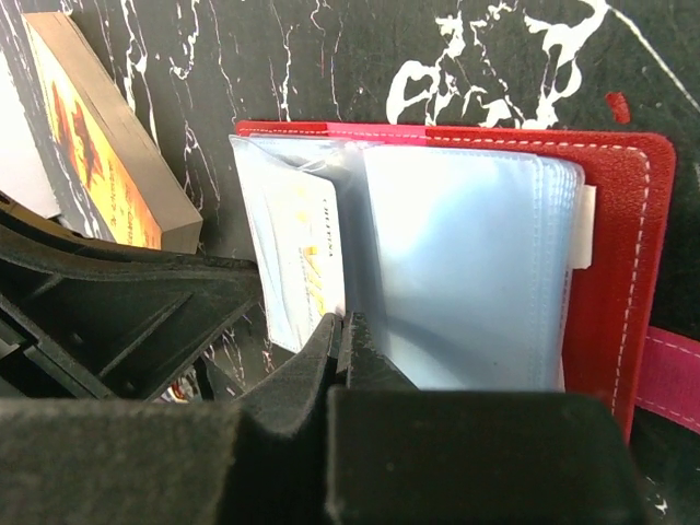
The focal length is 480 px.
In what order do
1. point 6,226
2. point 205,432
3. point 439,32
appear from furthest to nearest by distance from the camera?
point 6,226 > point 439,32 > point 205,432

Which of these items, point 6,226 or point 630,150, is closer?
point 630,150

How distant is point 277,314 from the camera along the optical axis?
19.3 cm

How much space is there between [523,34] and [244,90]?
12.0cm

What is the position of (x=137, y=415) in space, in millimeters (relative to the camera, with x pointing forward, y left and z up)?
(34, 15, -11)

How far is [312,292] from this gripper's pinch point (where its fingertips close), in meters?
0.021

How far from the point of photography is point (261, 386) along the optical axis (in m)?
0.087

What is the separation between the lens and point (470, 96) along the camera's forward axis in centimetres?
11.5

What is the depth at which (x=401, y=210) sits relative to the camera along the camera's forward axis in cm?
12.6

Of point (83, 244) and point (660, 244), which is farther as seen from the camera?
point (83, 244)

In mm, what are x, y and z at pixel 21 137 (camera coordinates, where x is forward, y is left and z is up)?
(594, 403, 154)

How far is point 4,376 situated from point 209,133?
12.7 centimetres

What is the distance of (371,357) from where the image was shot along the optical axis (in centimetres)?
10.4

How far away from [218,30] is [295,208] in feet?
0.282

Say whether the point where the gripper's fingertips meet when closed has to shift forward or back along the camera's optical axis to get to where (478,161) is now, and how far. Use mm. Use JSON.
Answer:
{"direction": "back", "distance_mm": 44}

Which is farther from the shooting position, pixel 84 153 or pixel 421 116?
pixel 84 153

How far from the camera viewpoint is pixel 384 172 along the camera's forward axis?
0.128m

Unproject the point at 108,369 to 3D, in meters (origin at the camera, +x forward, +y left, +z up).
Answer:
(0.189, 0.095, -0.042)

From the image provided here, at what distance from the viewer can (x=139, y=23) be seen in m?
0.238

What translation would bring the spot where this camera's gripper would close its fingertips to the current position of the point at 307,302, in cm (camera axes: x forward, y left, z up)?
(1.9, 1.3, 0.5)

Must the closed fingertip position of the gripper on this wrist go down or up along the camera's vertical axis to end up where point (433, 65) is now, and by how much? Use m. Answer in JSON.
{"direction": "up", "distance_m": 0.069}

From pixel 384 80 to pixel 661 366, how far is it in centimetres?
10.0

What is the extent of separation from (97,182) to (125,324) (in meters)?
0.174

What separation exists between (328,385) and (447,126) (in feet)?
0.241

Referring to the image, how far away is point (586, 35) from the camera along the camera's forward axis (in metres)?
0.091

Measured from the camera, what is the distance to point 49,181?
57.9 centimetres

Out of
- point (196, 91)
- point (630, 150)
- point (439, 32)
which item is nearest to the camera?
point (630, 150)
